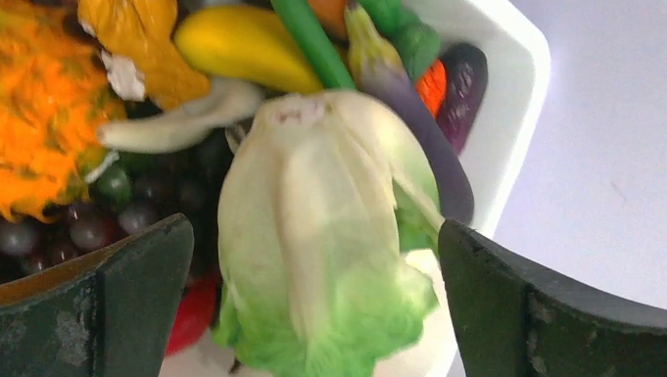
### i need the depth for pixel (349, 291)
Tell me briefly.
Maybe 0.181 m.

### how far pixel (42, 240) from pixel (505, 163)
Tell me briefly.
That's roughly 0.317 m.

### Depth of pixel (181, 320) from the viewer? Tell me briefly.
The camera is 0.270 m from pixel (181, 320).

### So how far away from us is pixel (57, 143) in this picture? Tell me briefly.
Approximately 0.174 m.

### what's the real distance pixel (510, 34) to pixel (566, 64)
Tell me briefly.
0.059 m

